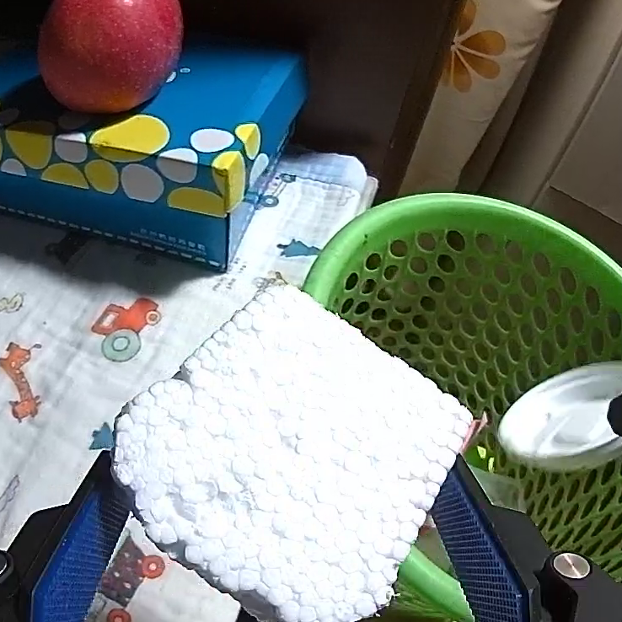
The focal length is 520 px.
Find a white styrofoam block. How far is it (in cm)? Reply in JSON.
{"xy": [286, 456], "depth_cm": 9.9}
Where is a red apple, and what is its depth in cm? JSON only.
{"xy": [111, 36], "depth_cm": 22.1}
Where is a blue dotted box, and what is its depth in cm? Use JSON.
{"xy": [126, 152], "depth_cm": 25.0}
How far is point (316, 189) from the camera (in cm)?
36.6
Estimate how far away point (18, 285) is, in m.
0.298
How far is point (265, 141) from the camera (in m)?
0.286
